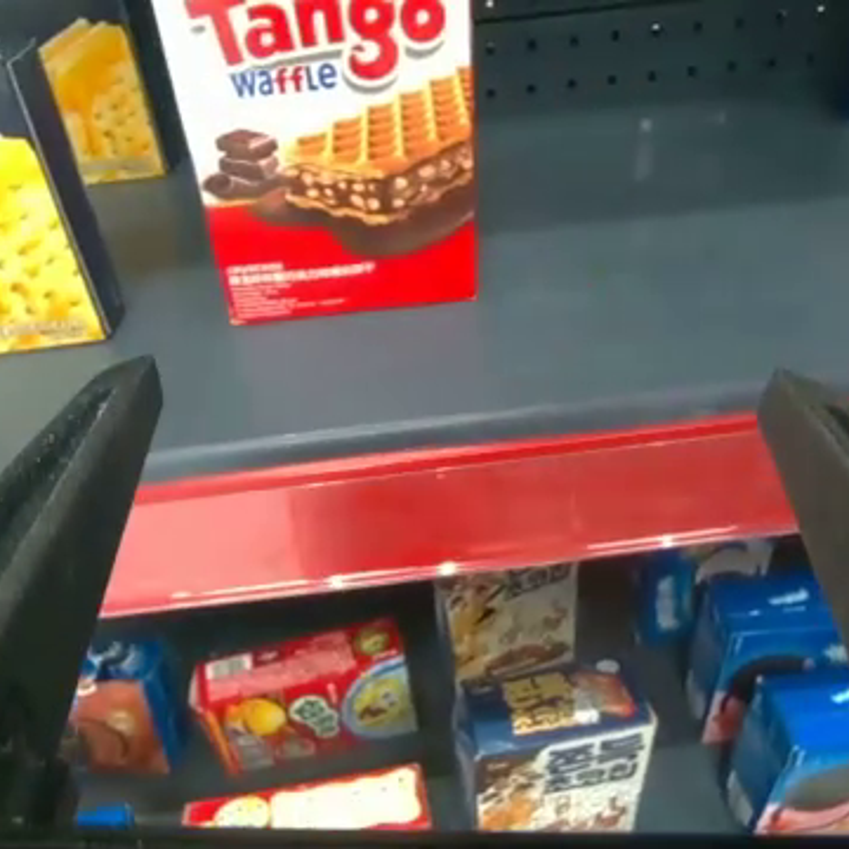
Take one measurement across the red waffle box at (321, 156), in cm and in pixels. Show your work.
Real size: about 9.4 cm
Endpoints: (195, 161), (473, 152)
Apparent size = sqrt((473 - 195)^2 + (161 - 152)^2) = 278 px
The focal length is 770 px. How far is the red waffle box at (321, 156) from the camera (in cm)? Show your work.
Depth = focal length * real size / apparent size = 770 * 9.4 / 278 = 26.0 cm
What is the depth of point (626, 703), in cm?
44.1
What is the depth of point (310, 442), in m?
0.244
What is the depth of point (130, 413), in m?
0.112
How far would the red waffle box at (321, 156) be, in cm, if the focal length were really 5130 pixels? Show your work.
Depth = focal length * real size / apparent size = 5130 * 9.4 / 278 = 173.5 cm
